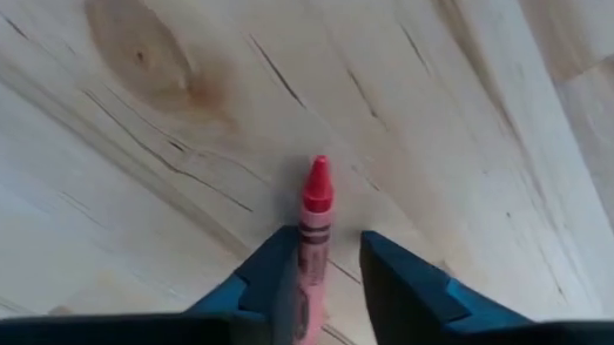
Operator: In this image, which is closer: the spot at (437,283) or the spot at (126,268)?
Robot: the spot at (437,283)
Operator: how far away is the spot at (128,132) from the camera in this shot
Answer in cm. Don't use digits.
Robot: nine centimetres
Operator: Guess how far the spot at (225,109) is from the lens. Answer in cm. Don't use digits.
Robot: eight centimetres
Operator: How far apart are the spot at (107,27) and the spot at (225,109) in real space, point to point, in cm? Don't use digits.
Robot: three centimetres
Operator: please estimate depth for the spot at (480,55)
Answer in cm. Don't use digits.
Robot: eight centimetres
